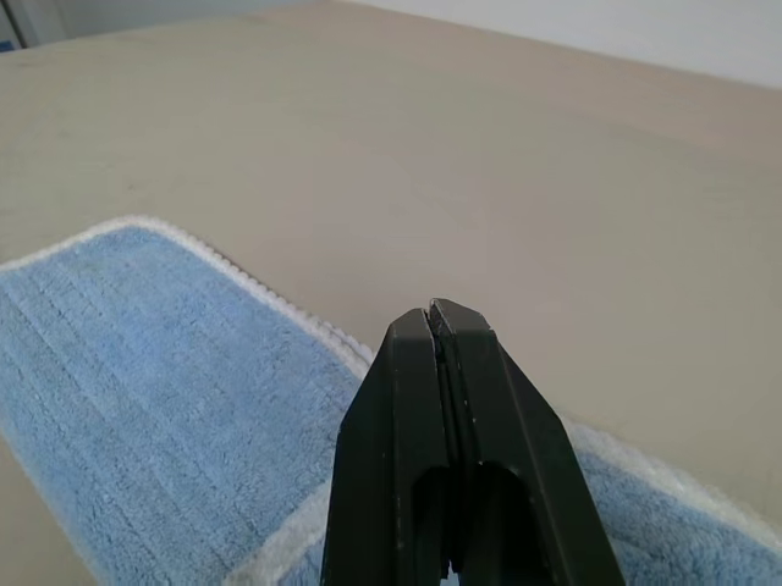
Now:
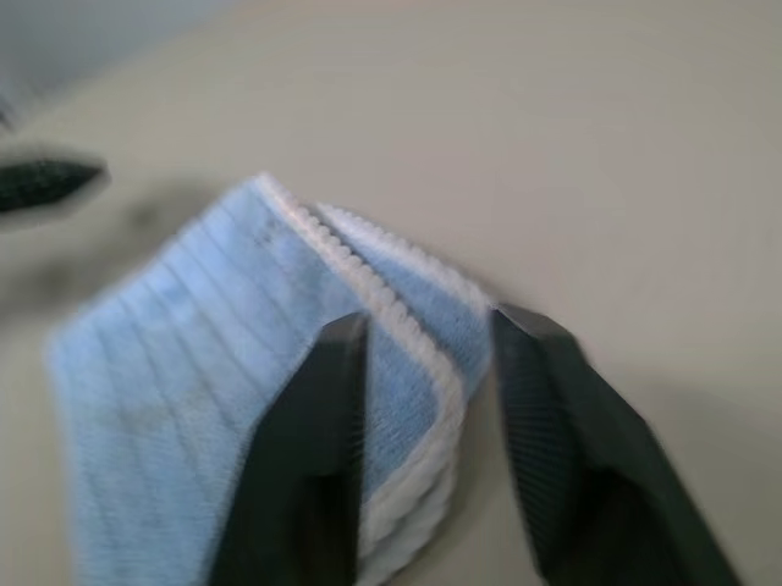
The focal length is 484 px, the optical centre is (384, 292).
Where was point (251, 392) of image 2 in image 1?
[237, 451]
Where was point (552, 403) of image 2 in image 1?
on the gripper
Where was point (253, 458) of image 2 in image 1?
on the gripper
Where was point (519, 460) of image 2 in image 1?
on the gripper
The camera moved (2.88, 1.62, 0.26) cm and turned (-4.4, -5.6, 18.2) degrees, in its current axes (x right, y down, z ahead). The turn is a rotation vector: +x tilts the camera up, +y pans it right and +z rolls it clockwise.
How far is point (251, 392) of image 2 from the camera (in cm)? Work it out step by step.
Match in image 1: (237, 451)
Lens distortion: small
Corrected for the turn = (237, 451) rotated by (4.4, 5.6, -18.2) degrees = (338, 437)
Disparity in x = 338 − 251 = 87 px
Pixels from centre = 338 − 384 = -46 px
Depth = (focal length × move right − pixels from centre × move ahead) / disparity = (484 × 2.88 − (-46) × 0.26) / 87 = (1393.92 − (-11.96)) / 87 = 1405.88 / 87 = 16.2 cm
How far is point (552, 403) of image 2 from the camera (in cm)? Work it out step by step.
Match in image 1: it moves with the camera, so can't triangulate
Estimated depth ≈ 6.8 cm
